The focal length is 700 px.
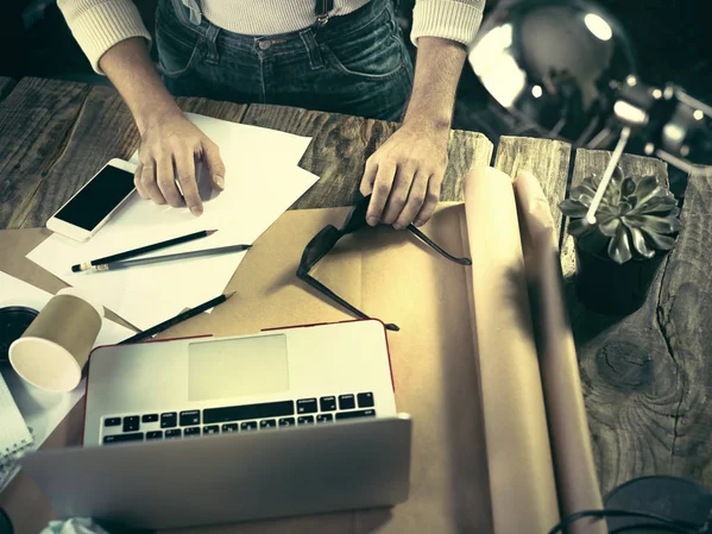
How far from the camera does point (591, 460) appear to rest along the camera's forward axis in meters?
0.73

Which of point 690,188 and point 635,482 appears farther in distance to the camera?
point 690,188

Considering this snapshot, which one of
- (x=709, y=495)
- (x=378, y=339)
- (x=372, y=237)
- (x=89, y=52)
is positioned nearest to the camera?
(x=709, y=495)

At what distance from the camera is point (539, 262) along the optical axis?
34.6 inches

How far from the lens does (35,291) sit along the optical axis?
966mm

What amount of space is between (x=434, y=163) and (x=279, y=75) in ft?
1.35

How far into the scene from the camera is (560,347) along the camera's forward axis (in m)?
0.80

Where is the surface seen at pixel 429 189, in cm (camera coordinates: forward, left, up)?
(101, -11, 11)

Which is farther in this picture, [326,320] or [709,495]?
[326,320]

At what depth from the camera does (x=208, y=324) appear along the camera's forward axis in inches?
36.5

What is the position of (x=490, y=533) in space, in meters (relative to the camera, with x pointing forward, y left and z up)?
(0.74, -0.14, -0.28)

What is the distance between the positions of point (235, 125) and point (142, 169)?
186 mm

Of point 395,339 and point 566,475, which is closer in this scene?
point 566,475

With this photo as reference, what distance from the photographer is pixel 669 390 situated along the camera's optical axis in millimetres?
841

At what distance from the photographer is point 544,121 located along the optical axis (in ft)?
1.98

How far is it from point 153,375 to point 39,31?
1796 mm

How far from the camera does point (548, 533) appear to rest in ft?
2.26

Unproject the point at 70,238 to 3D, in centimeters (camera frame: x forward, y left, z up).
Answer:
(103, 42, 4)

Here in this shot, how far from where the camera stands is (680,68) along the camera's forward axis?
2.15 metres

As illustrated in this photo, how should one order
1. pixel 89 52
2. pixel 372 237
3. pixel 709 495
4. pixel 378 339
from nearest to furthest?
pixel 709 495 → pixel 378 339 → pixel 372 237 → pixel 89 52

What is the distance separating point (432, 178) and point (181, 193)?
0.38m

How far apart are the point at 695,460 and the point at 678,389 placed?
89mm

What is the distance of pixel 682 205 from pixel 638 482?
446 mm
